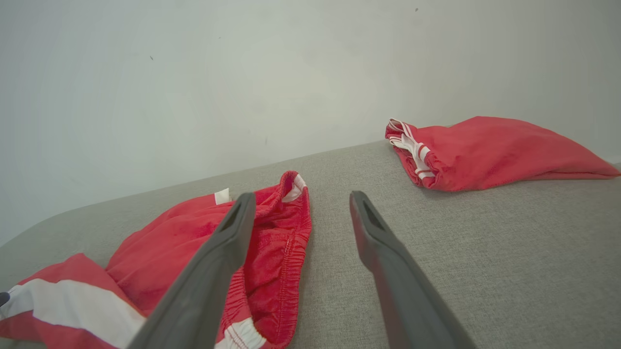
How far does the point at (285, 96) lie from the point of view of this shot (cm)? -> 55.5 cm.
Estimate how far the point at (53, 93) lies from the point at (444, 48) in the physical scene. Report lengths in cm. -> 93.4 cm.
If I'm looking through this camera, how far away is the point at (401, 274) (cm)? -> 7.0 cm.
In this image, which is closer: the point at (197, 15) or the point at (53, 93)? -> The point at (197, 15).
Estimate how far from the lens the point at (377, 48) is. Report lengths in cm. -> 50.9 cm.
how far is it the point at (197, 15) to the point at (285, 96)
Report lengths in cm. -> 23.8 cm.
